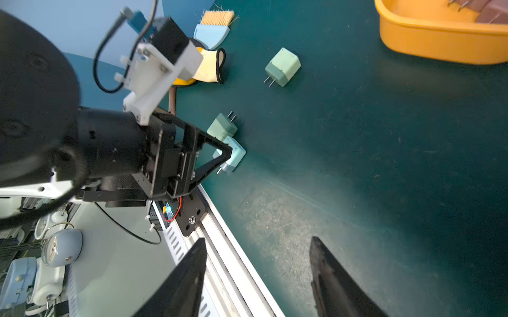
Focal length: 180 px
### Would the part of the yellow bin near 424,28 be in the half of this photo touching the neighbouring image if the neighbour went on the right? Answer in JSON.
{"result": "yes"}

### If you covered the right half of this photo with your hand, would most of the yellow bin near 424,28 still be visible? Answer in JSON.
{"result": "no"}

